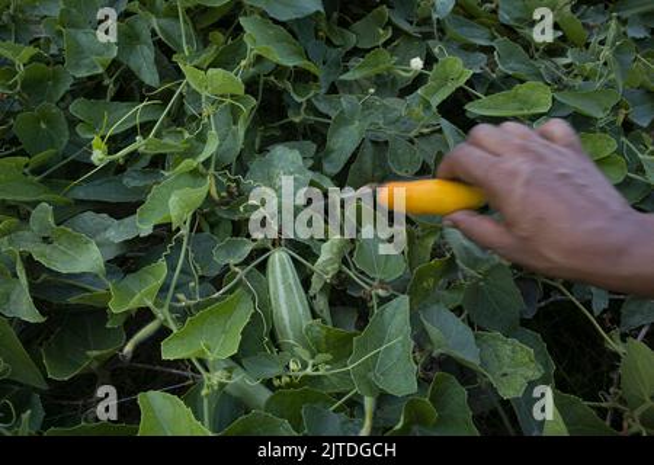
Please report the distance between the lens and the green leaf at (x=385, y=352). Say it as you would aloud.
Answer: One hundred twenty-four centimetres
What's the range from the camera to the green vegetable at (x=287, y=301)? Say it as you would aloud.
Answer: One hundred thirty-two centimetres
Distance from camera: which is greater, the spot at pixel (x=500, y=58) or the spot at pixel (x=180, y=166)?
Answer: The spot at pixel (x=500, y=58)
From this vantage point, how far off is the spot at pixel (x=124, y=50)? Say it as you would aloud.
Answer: One hundred fifty centimetres
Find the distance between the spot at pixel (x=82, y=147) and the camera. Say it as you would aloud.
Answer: One hundred forty-eight centimetres
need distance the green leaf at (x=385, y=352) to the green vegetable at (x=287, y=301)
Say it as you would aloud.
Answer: Thirteen centimetres
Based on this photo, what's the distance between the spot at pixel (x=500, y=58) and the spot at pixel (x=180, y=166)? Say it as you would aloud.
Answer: Forty-one centimetres
